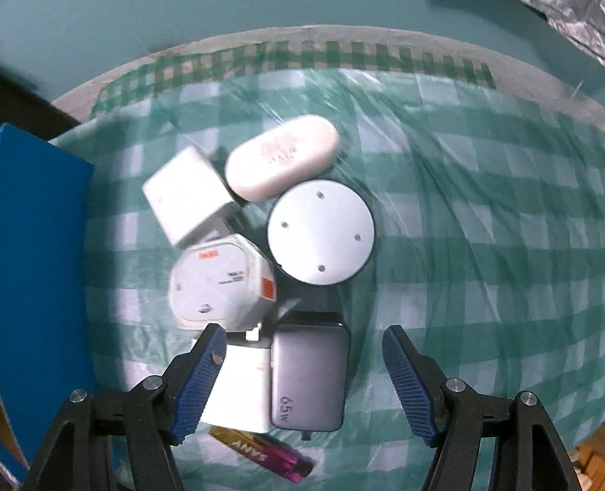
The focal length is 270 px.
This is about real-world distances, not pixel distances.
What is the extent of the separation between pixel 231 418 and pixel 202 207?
0.426ft

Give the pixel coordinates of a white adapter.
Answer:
(244, 385)

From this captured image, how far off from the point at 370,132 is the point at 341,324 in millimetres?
130

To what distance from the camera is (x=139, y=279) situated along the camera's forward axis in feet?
0.590

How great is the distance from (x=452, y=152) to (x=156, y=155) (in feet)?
0.741

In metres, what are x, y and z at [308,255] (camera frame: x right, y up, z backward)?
(0.003, -0.005, -0.145)

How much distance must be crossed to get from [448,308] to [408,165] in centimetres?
10.1

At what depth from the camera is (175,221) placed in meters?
0.155

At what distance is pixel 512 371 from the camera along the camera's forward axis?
0.499ft

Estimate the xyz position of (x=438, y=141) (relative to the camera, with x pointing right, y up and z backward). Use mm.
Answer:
(99, 78, -174)

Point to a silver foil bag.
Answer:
[582, 25]

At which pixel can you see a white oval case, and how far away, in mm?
(284, 157), 153 mm

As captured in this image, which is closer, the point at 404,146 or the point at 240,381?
the point at 240,381

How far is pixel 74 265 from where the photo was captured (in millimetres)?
172

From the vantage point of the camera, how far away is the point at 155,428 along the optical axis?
52 millimetres

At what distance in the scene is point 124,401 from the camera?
0.059 metres

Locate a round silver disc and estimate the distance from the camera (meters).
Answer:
(321, 232), 0.146 meters

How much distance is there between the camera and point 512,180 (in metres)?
0.167

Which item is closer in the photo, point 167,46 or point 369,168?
point 369,168

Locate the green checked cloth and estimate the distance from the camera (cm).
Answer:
(493, 239), 16.4 cm

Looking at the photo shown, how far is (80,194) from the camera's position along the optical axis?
0.590 ft

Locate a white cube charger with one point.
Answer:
(188, 194)

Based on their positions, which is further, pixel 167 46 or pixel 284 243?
pixel 167 46
